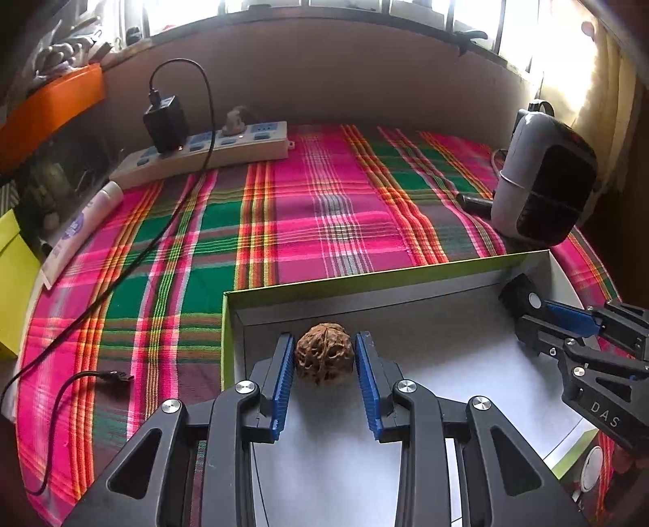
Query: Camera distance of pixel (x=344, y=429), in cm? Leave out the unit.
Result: 10.7
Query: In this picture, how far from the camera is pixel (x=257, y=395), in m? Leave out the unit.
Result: 0.076
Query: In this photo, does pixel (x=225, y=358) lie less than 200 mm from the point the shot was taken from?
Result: Yes.
